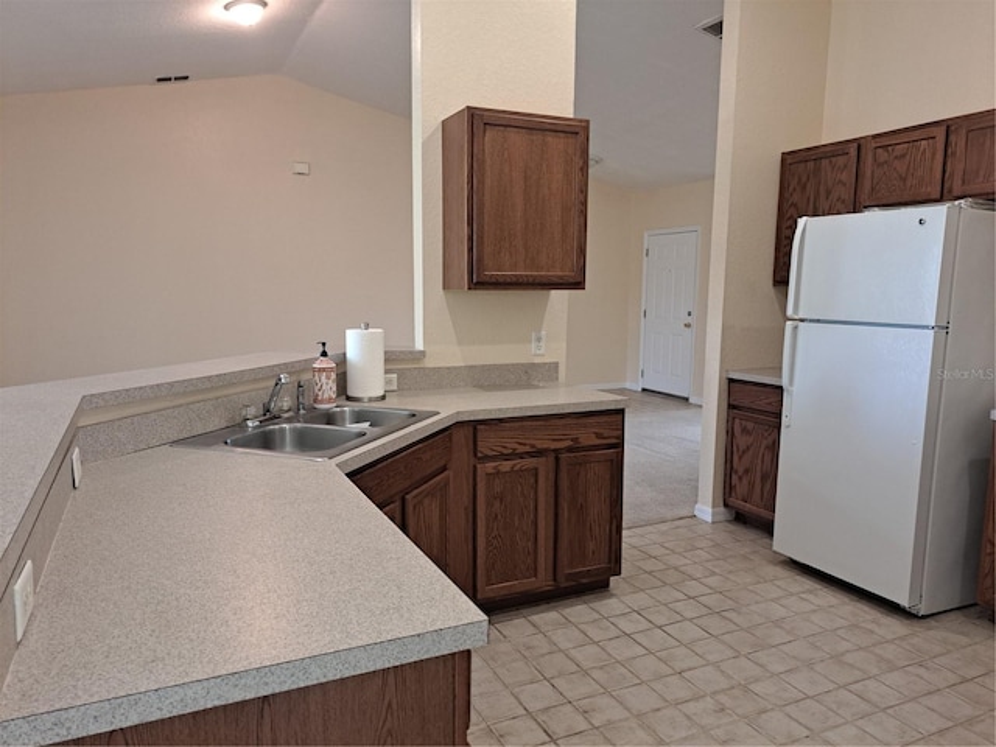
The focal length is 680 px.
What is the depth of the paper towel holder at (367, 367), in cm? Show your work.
Edge pixels: (364, 323), (366, 401)
True size: about 31.8 cm
Size in the image = sqrt((366 - 364)^2 + (401 - 323)^2) = 78 px
Distance = focal length * true size / size in the image = 680 * 31.8 / 78 = 277.2 cm
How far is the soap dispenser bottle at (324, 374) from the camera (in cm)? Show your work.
Edge pixels: (323, 341), (325, 407)
True size: about 24.9 cm
Size in the image = sqrt((325 - 323)^2 + (407 - 341)^2) = 66 px
Distance = focal length * true size / size in the image = 680 * 24.9 / 66 = 256.5 cm
